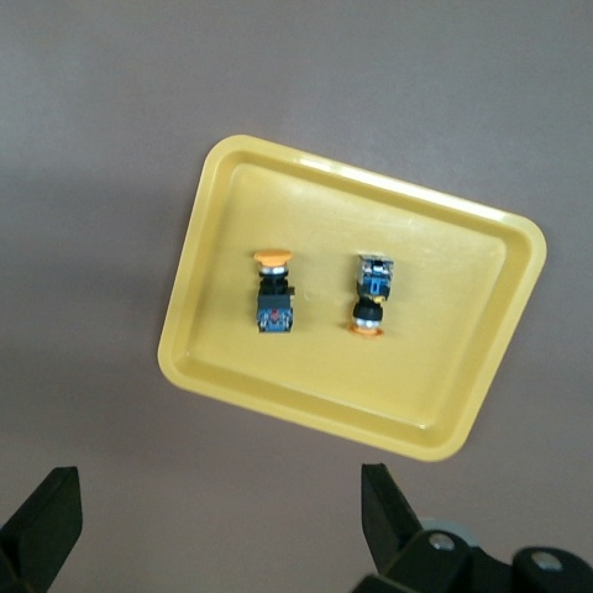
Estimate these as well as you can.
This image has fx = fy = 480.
- How far apart sideways are the gripper tips and the yellow tray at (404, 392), and in what direction? Reply in plain English.
- 17.8 centimeters right to line up with the yellow tray.
- How much farther forward along the tool axis is the yellow tray than the fingertips? Reply in plain English.
- About 34.1 centimeters, forward only.
